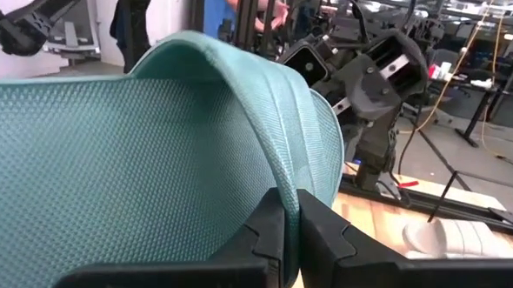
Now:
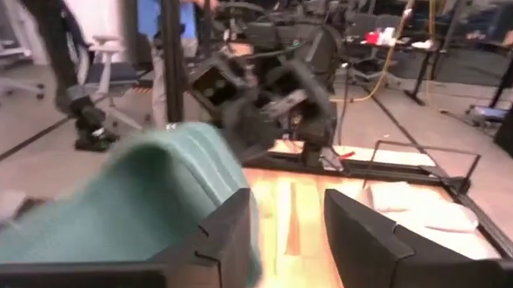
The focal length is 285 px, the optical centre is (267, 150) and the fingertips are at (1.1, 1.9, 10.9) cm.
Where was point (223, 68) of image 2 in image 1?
[313, 50]
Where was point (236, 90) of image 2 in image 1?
[326, 72]
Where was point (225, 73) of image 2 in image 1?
[316, 55]
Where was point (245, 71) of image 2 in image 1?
[331, 57]
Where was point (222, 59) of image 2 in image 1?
[310, 44]
